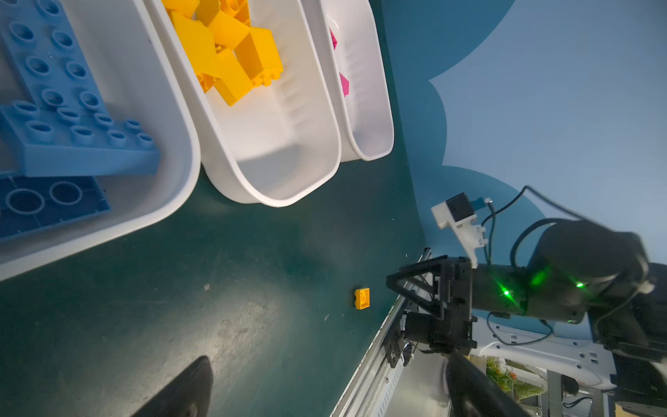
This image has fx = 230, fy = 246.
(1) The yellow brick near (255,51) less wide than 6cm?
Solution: yep
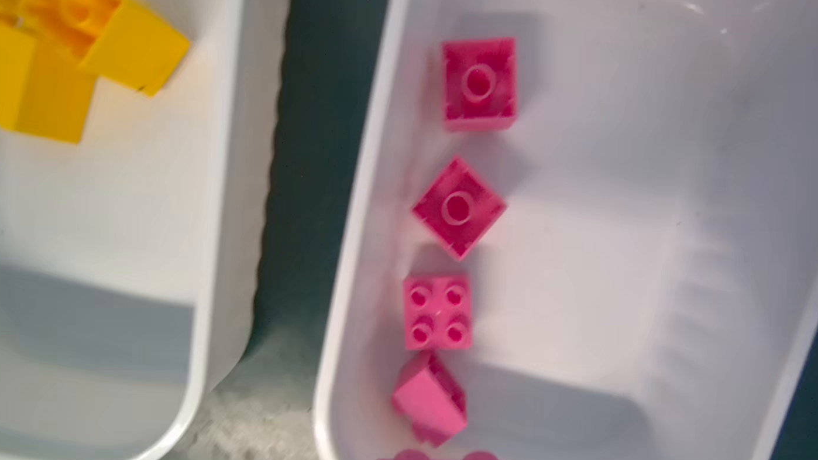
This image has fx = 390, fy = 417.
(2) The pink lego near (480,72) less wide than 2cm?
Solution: nope
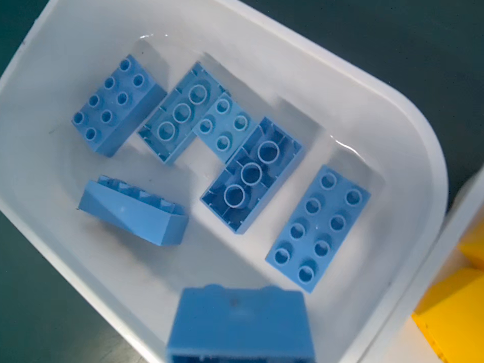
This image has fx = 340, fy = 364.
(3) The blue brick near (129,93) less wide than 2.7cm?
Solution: nope
